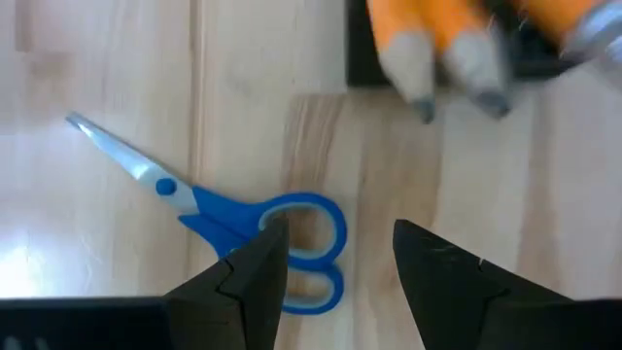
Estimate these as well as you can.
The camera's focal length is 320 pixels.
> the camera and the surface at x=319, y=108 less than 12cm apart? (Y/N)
N
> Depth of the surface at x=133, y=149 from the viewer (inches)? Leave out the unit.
7.4
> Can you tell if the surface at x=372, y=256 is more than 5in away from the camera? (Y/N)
Y
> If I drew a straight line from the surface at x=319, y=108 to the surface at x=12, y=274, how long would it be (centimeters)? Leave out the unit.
22.4
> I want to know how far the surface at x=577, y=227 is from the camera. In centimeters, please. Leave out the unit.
16.4
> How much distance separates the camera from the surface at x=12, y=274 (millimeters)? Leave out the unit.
201
